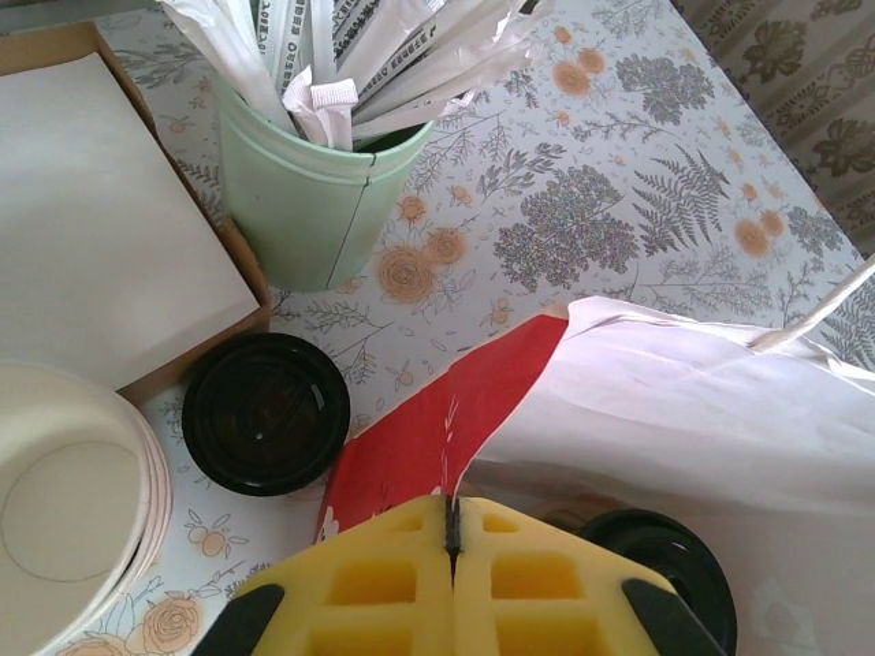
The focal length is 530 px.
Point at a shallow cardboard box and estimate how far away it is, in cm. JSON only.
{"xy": [44, 48], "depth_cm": 30.7}
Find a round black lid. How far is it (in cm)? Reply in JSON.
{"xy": [265, 409], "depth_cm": 31.1}
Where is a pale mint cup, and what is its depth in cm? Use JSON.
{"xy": [311, 205], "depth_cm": 26.0}
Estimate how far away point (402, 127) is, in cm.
22.7
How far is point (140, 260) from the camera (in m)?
0.29
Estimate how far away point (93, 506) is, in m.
0.24
